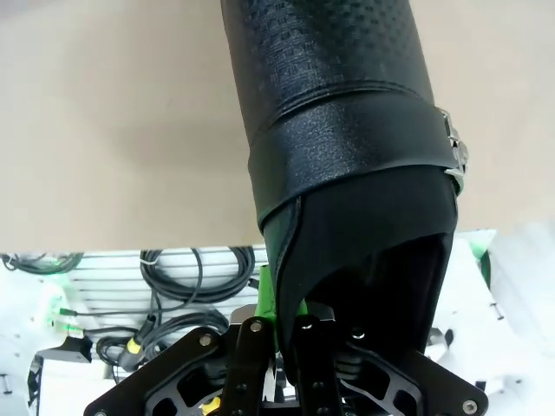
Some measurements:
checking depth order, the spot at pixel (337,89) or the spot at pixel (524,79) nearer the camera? the spot at pixel (337,89)
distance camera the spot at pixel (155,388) 7.8 centimeters
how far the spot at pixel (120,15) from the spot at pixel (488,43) 25.6 centimeters
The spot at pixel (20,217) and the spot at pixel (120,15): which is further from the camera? the spot at pixel (20,217)
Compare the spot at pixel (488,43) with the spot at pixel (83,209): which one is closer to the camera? the spot at pixel (488,43)
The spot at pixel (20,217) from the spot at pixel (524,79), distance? 48.1 centimeters
